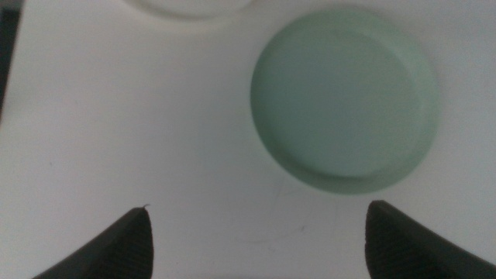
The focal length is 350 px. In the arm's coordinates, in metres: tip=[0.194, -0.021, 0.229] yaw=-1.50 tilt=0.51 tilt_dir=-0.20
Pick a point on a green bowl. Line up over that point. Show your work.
Green bowl: pixel (346, 98)
Where the gripper would land: (222, 201)
Offset right in the picture ≈ 0.125 m
Offset up in the picture ≈ 0.097 m
Picture right, in the arm's axes = (cos(yaw), sin(yaw)) = (cos(-1.50), sin(-1.50)) = (0.071, -0.997)
Picture up, in the arm's axes = (-sin(yaw), cos(yaw)) = (0.997, 0.071)
Move = offset right × picture right + offset up × picture up = 0.125 × (0.071, -0.997) + 0.097 × (0.997, 0.071) = (0.106, -0.118) m
Goal = tip + move = (0.194, -0.021) + (0.106, -0.118) = (0.300, -0.139) m
Distance to move = √(0.106² + (-0.118)²) = 0.159 m
Already lined up (within 0.02 m)? 0.159 ≥ 0.02, so no
